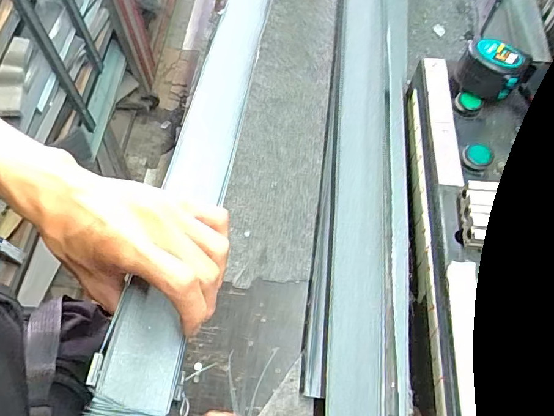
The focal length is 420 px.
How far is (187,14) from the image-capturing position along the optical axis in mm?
2001

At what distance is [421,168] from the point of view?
1.523ft

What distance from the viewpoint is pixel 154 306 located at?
27.9 centimetres

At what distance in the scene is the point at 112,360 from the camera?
255 millimetres

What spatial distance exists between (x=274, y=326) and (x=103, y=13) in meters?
1.217

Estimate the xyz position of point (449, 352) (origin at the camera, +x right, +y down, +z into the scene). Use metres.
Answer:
(0.143, 0.120, 0.349)

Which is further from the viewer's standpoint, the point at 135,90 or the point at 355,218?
the point at 135,90

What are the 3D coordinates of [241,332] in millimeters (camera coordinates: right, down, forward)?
(-37, 130, 440)

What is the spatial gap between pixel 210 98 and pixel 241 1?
0.126 m

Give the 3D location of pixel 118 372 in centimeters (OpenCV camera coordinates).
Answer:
(-9.4, 9.8, 25.2)

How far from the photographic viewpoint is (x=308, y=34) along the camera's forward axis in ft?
2.076

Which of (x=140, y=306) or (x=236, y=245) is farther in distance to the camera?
(x=236, y=245)

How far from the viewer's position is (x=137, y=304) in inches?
10.87

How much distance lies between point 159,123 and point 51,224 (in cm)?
149.7

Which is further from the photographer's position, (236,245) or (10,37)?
(10,37)

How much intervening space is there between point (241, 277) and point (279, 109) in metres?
0.238

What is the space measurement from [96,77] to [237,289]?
1046mm

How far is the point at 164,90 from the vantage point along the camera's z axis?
70.79 inches

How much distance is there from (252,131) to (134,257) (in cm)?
33.9

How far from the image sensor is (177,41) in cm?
197.6

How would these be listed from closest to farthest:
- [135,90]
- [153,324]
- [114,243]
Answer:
[114,243], [153,324], [135,90]

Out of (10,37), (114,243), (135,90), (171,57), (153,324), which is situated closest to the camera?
(114,243)

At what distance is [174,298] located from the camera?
23.7 centimetres
